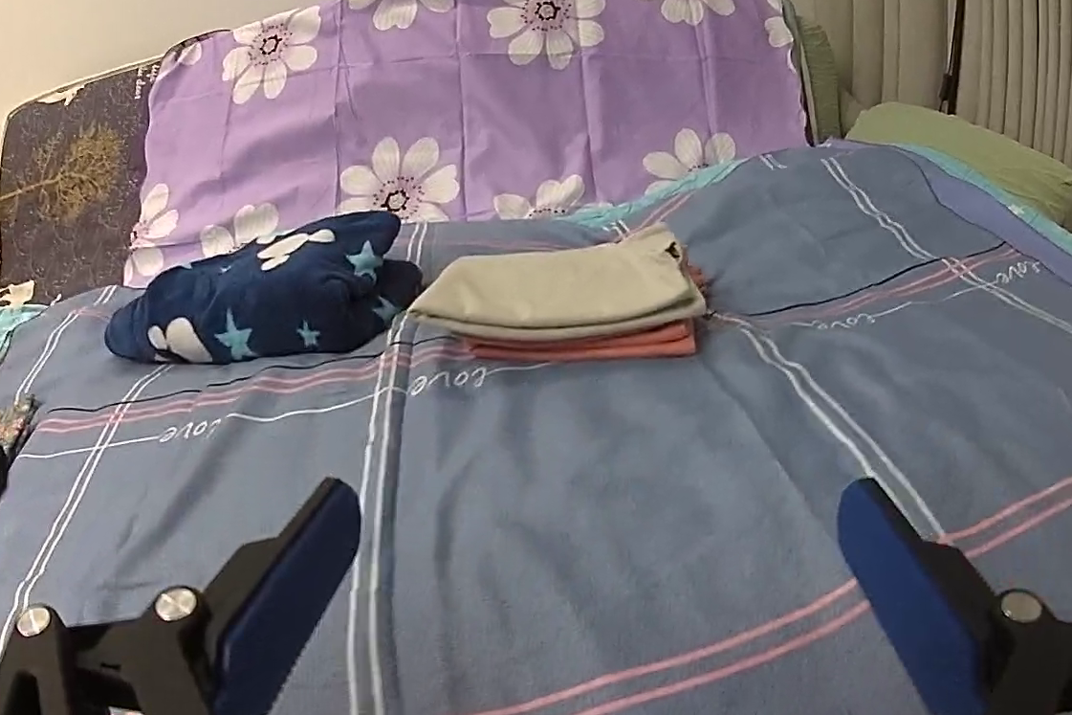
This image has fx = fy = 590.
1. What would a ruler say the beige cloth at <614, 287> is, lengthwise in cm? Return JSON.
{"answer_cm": 21.8}
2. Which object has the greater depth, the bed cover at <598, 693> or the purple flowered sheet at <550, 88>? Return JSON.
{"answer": "purple flowered sheet"}
